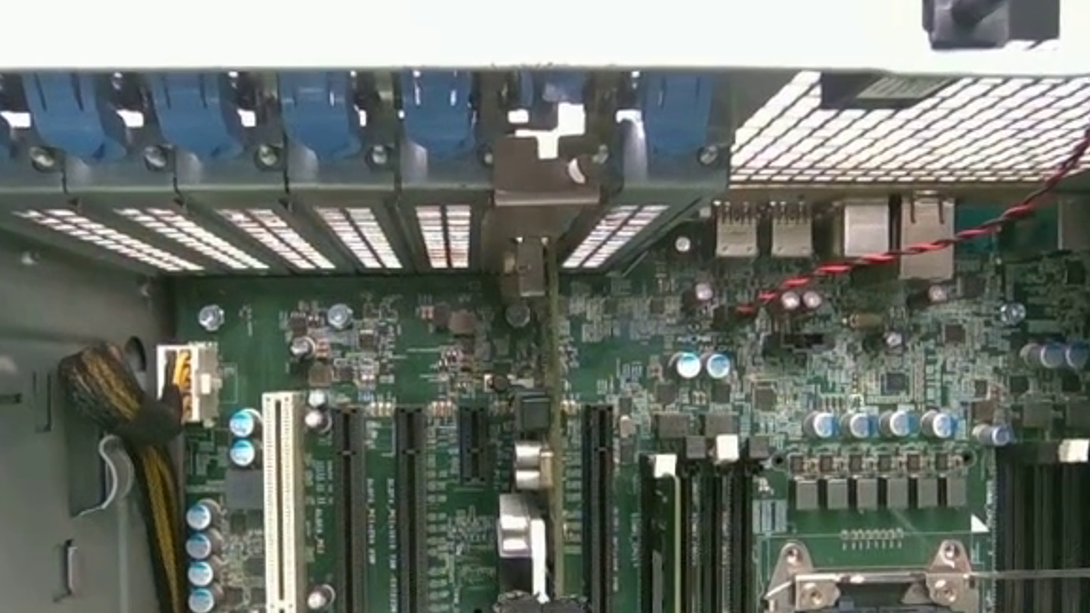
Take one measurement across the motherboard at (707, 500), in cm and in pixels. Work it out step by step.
Real size ~ 27.4 cm
Endpoints: (188, 516), (1004, 491)
Apparent size = sqrt((1004 - 188)**2 + (516 - 491)**2) = 816 px
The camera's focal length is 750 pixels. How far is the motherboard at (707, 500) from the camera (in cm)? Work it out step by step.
Depth = focal length * real size / apparent size = 750 * 27.4 / 816 = 25.2 cm
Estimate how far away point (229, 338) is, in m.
0.24
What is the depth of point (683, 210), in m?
0.16
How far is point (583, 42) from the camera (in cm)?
9.6
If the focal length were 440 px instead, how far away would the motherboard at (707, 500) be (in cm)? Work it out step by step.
Depth = focal length * real size / apparent size = 440 * 27.4 / 816 = 14.8 cm
